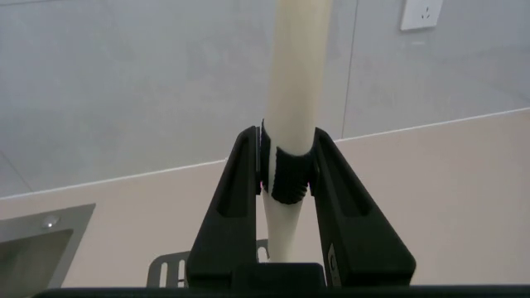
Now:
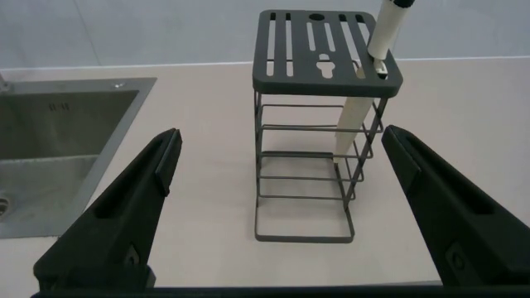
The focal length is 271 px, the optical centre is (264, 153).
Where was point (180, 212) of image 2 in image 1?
out of view
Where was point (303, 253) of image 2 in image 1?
out of view
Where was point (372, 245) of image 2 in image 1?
out of view
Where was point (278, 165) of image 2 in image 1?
out of view
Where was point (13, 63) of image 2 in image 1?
out of view
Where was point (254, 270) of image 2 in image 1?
out of view
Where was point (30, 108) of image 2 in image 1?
out of view
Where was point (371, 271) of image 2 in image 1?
out of view
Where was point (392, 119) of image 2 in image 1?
hidden
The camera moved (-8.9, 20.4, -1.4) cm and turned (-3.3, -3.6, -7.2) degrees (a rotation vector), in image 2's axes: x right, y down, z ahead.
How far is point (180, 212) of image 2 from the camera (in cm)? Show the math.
Match in image 1: out of view, so can't triangulate
Estimated depth ≈ 34.3 cm
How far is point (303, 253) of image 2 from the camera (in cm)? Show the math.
Match in image 1: out of view, so can't triangulate
Estimated depth ≈ 30.2 cm
